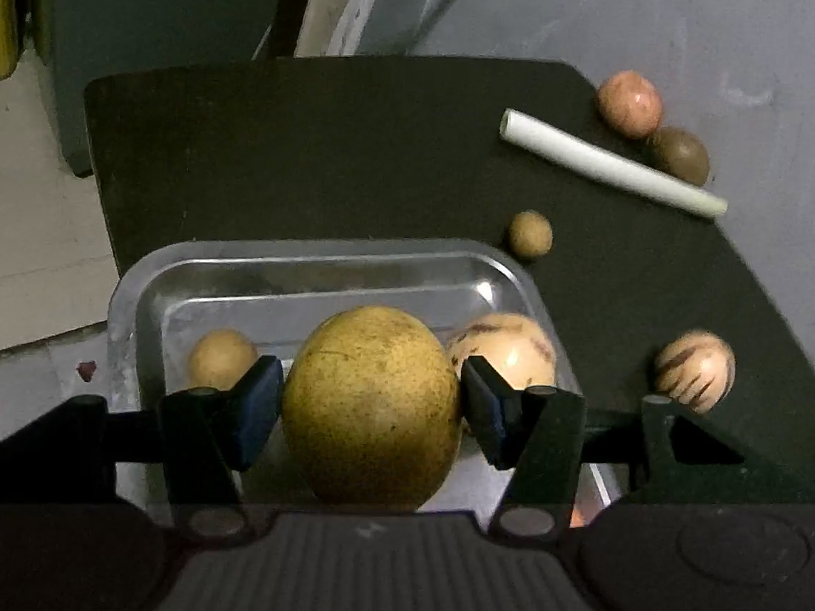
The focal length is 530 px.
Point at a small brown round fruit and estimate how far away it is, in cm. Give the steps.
Position in the image: (531, 233)
Edge pixels: (530, 210), (530, 259)
Span in pixels = 259 − 210 = 49 px
True span ≈ 2.8 cm
Distance from the camera = focal length × true span / span in pixels = 530 × 2.8 / 49 = 30.3 cm
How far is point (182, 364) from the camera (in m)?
0.199
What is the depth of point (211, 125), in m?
0.288
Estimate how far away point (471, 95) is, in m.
0.399
